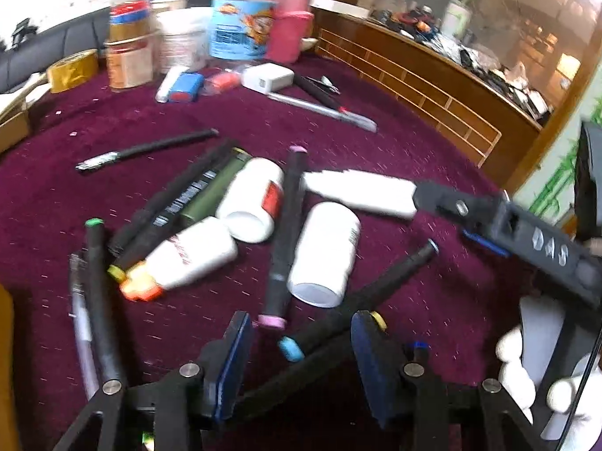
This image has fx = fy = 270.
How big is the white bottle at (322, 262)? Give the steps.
True size ≈ 6.7 cm
Opposite edges: (309, 304), (341, 204)
Size in the image = sqrt((341 - 309)^2 + (304 - 204)^2) = 105 px
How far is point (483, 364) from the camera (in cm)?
16.3
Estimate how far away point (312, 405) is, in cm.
13.1
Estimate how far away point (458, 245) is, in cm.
23.3
